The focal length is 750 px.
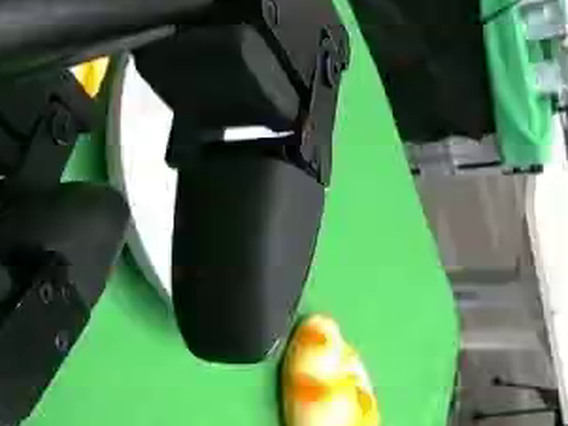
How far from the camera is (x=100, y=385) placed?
1.160 ft

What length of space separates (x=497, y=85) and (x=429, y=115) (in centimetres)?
11.6

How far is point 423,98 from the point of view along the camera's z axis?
1154mm

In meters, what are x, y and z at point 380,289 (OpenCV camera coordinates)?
(0.090, 0.072, 0.711)

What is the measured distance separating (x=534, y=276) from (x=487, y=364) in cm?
247.3

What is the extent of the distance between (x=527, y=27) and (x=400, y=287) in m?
0.512

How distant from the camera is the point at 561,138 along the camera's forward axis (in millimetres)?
1529

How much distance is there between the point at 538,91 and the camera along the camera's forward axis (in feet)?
3.739

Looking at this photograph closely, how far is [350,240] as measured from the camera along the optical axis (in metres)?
0.653

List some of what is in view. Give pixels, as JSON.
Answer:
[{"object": "plate", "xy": [136, 176]}]

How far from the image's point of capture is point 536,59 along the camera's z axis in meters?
1.122

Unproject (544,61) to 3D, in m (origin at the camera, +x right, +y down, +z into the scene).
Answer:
(0.385, -0.227, 1.125)

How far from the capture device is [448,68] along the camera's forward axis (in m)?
1.110

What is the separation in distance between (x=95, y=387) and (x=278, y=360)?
189 millimetres

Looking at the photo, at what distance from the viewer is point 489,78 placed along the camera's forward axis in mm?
1098
